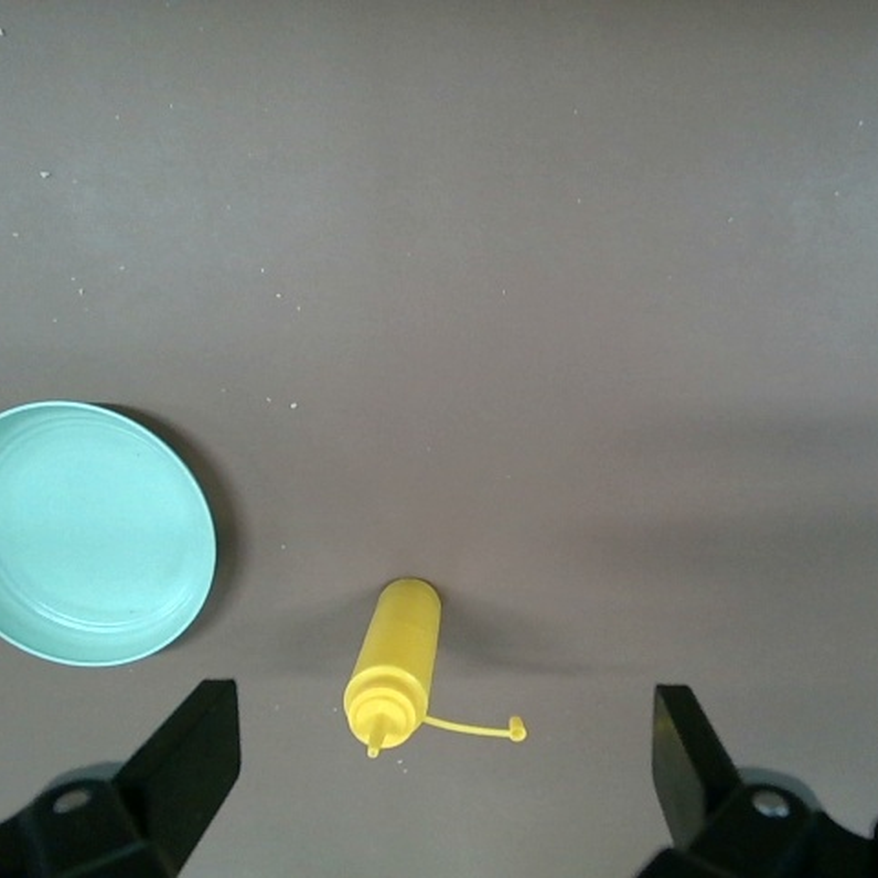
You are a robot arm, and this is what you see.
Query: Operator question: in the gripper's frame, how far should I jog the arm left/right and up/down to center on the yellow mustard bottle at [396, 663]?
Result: left by 0.045 meters, then down by 0.090 meters
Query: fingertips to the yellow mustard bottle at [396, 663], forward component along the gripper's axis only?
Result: 0.222 meters
